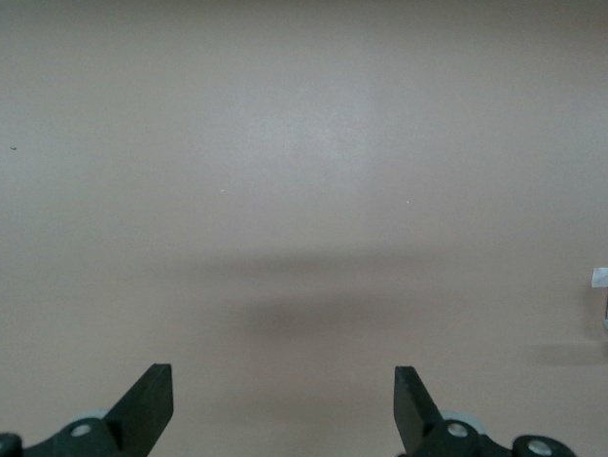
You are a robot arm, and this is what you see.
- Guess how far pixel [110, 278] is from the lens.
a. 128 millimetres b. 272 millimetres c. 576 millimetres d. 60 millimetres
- c. 576 millimetres
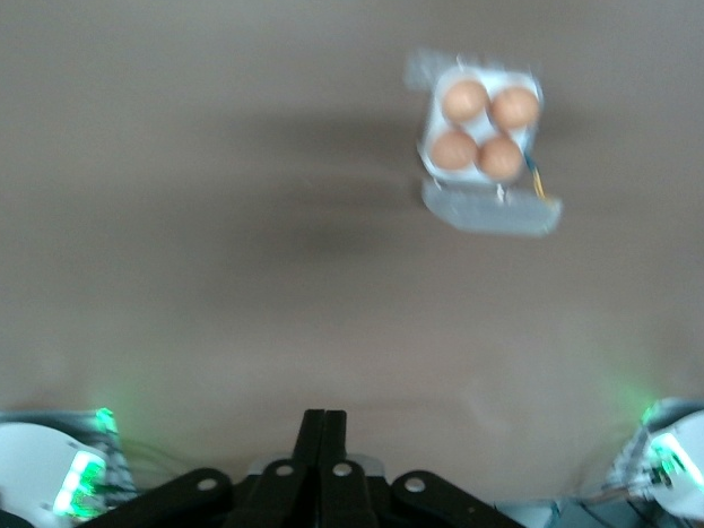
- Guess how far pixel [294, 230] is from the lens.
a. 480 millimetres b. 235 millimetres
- a. 480 millimetres
